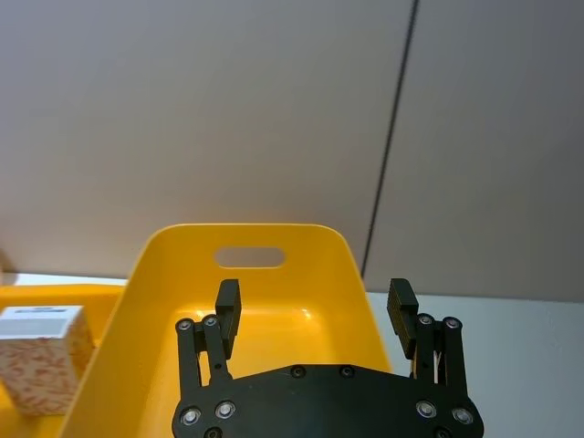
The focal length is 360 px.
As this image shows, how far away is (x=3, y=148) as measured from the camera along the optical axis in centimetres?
38.1

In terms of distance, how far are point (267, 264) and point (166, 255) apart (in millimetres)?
122

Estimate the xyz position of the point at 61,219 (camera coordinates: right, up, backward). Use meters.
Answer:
(-0.281, 0.000, -0.430)

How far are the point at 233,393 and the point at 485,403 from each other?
1.130ft

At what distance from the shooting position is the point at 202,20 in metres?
0.310

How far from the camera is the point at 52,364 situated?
0.285 m

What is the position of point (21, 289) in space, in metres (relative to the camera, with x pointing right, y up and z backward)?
(-0.271, -0.070, -0.353)

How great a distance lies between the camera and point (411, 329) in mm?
147

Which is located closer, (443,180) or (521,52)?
(521,52)

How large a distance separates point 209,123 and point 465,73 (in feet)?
0.816

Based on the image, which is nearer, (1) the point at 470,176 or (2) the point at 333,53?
(2) the point at 333,53

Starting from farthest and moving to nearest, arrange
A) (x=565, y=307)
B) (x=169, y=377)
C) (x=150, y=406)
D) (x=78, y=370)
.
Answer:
(x=565, y=307), (x=169, y=377), (x=150, y=406), (x=78, y=370)

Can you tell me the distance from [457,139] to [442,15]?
11.7cm

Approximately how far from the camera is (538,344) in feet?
1.367

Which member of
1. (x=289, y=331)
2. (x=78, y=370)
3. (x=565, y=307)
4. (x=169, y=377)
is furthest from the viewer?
(x=565, y=307)

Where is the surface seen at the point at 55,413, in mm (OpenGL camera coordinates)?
(-212, -173, -315)

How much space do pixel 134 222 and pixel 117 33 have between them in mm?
206

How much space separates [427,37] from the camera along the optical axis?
313mm

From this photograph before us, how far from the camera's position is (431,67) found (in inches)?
12.84

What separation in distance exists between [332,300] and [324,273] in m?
0.032

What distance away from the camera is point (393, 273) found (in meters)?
0.464

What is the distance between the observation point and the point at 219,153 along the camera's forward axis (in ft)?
1.244

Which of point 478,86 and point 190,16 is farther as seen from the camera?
point 478,86
